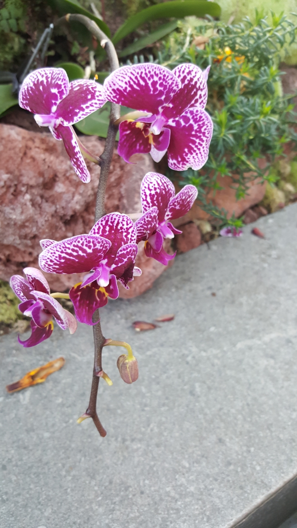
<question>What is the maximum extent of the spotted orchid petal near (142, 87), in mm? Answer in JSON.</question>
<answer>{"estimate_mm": 51}</answer>
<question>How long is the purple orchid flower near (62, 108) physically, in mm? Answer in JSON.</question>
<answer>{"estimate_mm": 83}</answer>
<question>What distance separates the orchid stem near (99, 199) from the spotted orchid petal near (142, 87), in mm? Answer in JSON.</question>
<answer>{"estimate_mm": 81}</answer>
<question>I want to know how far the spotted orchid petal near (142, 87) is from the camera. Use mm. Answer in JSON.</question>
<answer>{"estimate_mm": 294}</answer>
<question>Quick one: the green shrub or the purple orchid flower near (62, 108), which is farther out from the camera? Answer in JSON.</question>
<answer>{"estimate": "green shrub"}</answer>
